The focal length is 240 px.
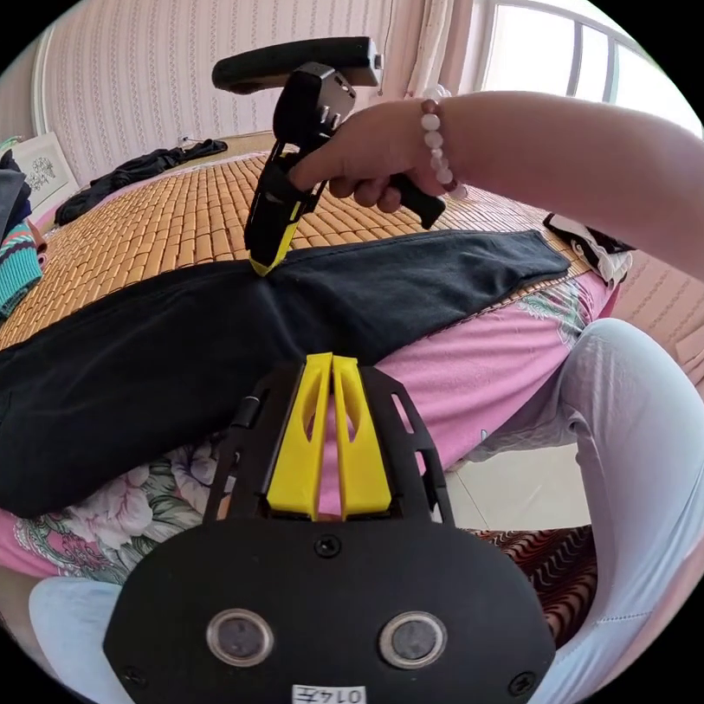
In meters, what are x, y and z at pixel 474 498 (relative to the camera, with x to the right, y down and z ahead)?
(0.415, 0.480, 0.666)

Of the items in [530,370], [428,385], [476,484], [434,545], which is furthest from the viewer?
[476,484]

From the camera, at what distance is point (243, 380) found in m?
0.17

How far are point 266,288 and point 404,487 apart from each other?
8.44 inches

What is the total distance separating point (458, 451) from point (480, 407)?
0.05m

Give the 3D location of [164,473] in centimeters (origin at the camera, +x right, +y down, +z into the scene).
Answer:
(-13.4, 8.8, 12.9)

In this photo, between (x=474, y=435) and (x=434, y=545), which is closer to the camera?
(x=434, y=545)

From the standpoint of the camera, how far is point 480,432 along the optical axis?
20.9cm

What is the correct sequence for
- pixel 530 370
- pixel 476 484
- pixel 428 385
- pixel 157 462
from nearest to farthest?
pixel 157 462 → pixel 428 385 → pixel 530 370 → pixel 476 484

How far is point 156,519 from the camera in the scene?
110mm

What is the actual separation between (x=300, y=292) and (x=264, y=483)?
0.20 metres

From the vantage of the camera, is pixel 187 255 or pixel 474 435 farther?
pixel 187 255

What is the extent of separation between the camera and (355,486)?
66 mm

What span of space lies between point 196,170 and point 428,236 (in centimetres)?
83.7

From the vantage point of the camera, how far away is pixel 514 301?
295 millimetres

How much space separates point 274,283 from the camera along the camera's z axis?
23.4 centimetres

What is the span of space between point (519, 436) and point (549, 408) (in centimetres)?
10.3

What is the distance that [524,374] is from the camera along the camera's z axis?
0.790ft

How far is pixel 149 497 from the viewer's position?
0.383ft

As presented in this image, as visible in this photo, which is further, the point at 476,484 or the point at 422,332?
the point at 476,484

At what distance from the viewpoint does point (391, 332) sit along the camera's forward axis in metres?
0.21

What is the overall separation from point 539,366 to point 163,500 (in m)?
0.40

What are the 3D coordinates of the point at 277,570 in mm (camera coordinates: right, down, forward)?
(-15, 48, 38)
